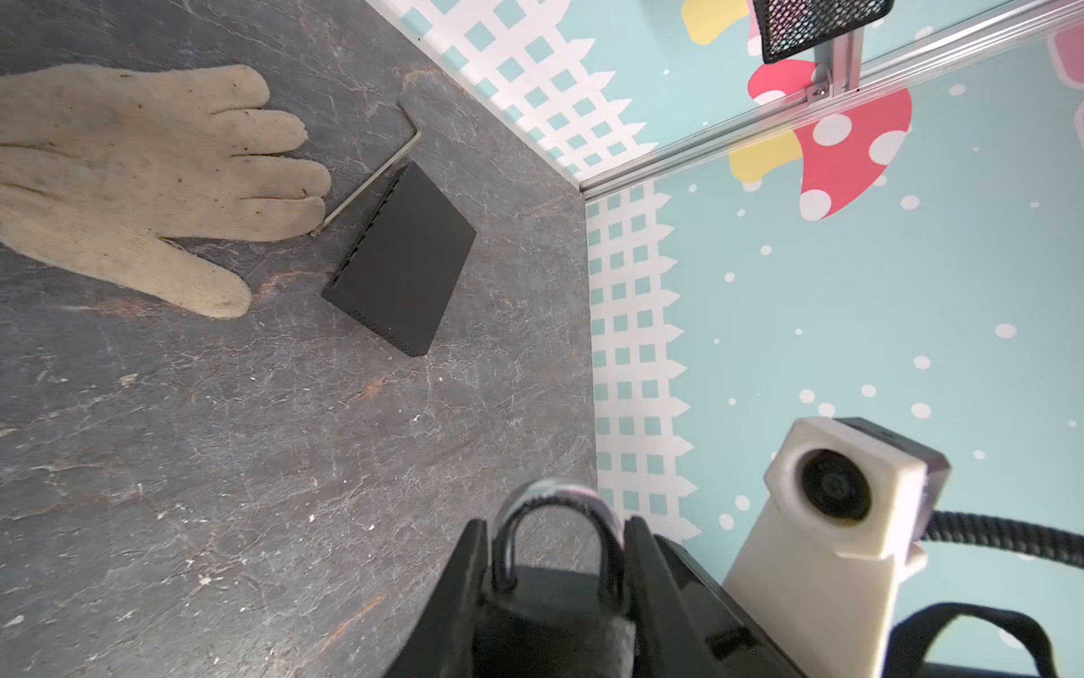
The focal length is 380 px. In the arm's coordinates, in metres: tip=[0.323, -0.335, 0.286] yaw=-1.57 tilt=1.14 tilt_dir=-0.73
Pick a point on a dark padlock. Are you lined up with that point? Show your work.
Dark padlock: at (548, 592)
Going straight down, the gripper lands at: (189, 484)
Offset right in the image ≈ -0.008 m (measured in the arm's xy plane; from this camera angle, the point appears right of the landing spot)
Offset up in the image ≈ -0.006 m
Image right, in the arm's axes = (cos(yaw), sin(yaw)) = (cos(-1.57), sin(-1.57)) = (0.001, -1.000)
Image up, in the arm's axes = (-sin(yaw), cos(yaw)) = (1.000, 0.001)
Move = offset right × image right + offset up × image up = -0.008 × (0.001, -1.000) + (-0.006) × (1.000, 0.001) = (-0.006, 0.008) m
Target = tip + move = (0.323, -0.335) + (-0.006, 0.008) = (0.317, -0.327) m
Distance to move = √((-0.006)² + 0.008²) = 0.010 m
Lined up (within 0.02 m)? 0.010 < 0.02, so yes
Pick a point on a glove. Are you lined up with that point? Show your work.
Glove: at (134, 175)
Going straight down, the gripper lands at: (189, 484)
Offset right in the image ≈ -0.062 m
Offset up in the image ≈ 0.170 m
Image right, in the arm's axes = (cos(yaw), sin(yaw)) = (cos(-1.57), sin(-1.57)) = (0.001, -1.000)
Image up, in the arm's axes = (-sin(yaw), cos(yaw)) = (1.000, 0.001)
Move = offset right × image right + offset up × image up = -0.062 × (0.001, -1.000) + 0.170 × (1.000, 0.001) = (0.170, 0.062) m
Target = tip + move = (0.323, -0.335) + (0.170, 0.062) = (0.493, -0.273) m
Distance to move = √(0.170² + 0.062²) = 0.181 m
Lined up (within 0.02 m)? 0.181 ≥ 0.02, so no
